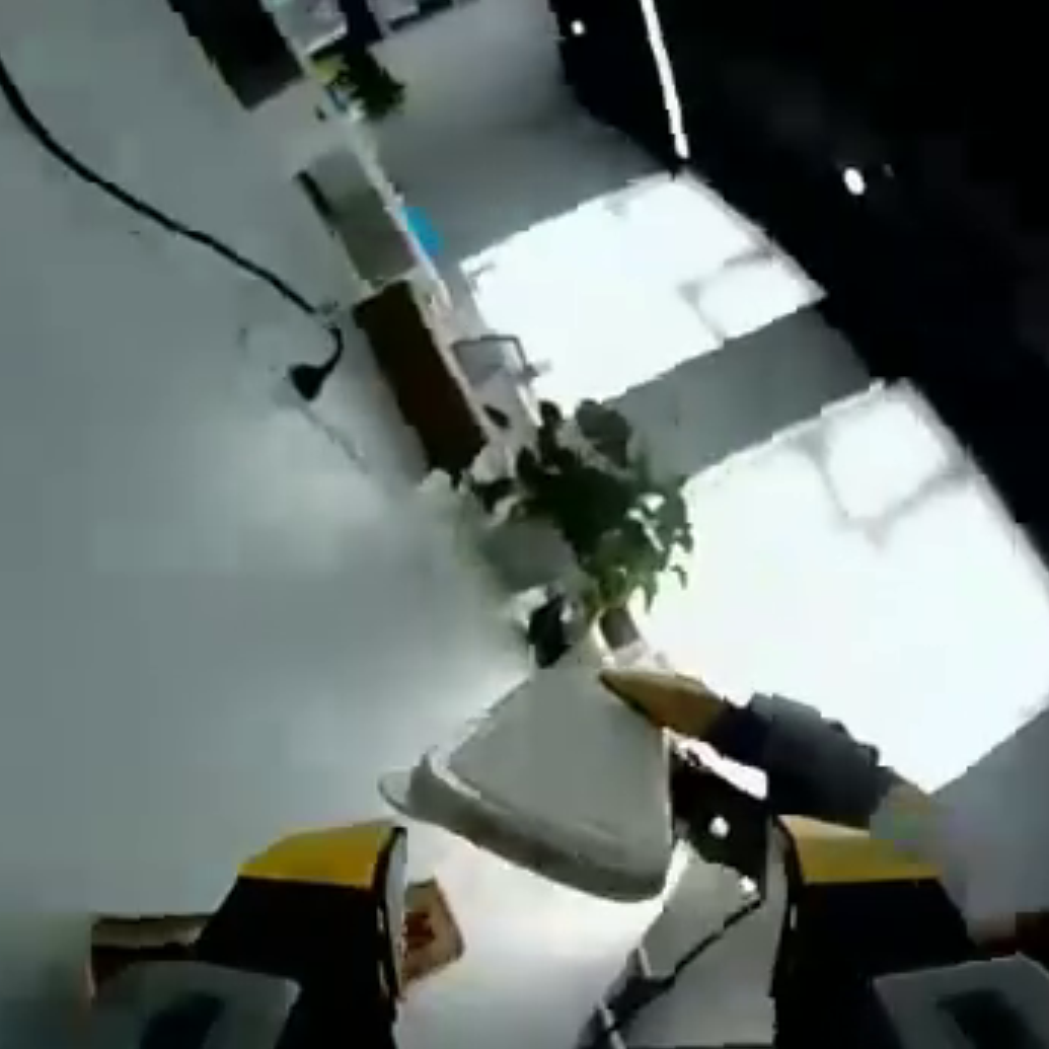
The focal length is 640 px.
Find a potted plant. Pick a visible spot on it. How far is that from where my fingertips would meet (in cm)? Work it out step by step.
Where the fingertips would meet: at (594, 780), depth ≈ 12.4 cm
Potted plant: at (582, 478), depth ≈ 108.4 cm
Ahead = object depth - fingertip depth = 108.4 - 12.4 = 96.0 cm
Right of the fingertips ≈ -3.9 cm
Down from the fingertips ≈ -14.0 cm
Straight-line distance = √(ahead² + right² + down²) = √(96.0² + (-3.9)² + (-14.0)²) = 97.1 cm
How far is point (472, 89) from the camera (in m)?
4.64
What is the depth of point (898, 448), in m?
3.01
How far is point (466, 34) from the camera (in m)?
4.17
